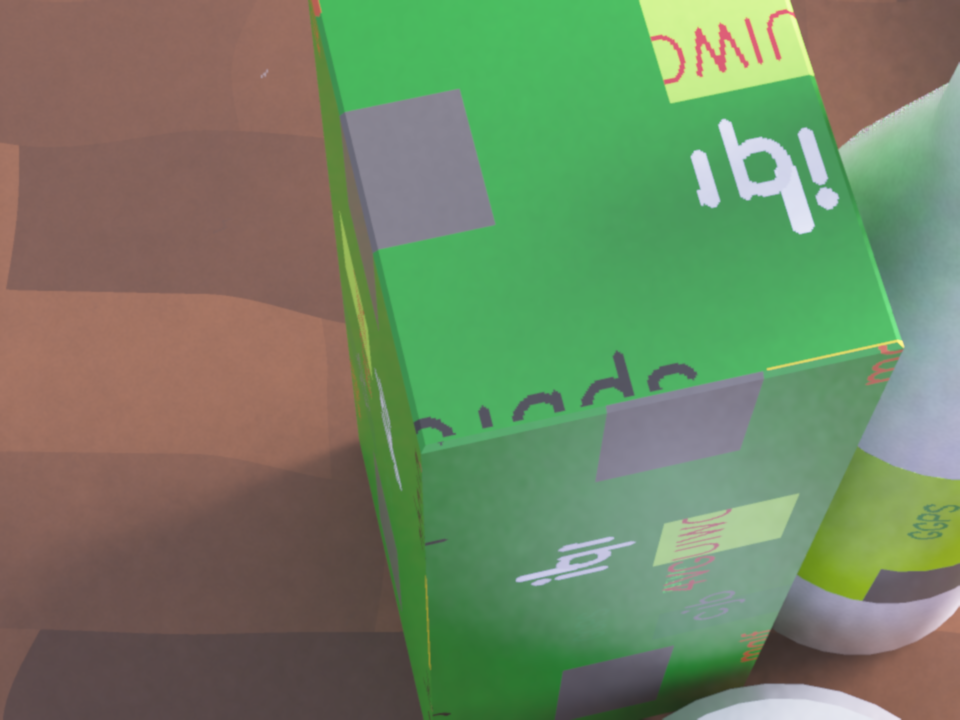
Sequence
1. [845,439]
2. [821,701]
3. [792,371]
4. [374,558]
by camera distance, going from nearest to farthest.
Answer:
[792,371], [845,439], [821,701], [374,558]

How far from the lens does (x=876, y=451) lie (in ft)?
1.26

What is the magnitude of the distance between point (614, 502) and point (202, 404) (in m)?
0.19

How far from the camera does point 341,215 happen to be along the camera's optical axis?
1.227ft

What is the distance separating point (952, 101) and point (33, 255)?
0.26 metres

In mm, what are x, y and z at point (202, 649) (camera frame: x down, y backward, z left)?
(62, -492, 60)

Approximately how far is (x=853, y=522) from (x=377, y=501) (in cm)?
11.0

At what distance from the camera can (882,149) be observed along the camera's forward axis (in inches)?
14.02

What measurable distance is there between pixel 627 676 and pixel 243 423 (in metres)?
0.11

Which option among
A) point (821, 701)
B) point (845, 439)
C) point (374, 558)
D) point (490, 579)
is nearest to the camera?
point (845, 439)

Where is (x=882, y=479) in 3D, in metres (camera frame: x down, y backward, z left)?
(0.021, -0.394, -0.069)

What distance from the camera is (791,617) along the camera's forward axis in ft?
1.58

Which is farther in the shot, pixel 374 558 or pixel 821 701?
pixel 374 558

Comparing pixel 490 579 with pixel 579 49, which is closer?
pixel 579 49

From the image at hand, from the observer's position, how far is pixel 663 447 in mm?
322

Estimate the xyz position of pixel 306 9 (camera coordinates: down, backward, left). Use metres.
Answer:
(-0.084, -0.551, 0.042)

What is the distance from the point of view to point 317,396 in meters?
0.51

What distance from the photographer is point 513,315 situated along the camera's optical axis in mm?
308

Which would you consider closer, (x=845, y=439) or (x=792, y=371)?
(x=792, y=371)

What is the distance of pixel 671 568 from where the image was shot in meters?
0.38

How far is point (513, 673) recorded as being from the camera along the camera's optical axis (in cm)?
42.3

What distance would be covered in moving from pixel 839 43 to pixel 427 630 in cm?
22.4

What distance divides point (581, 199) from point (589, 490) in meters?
0.04
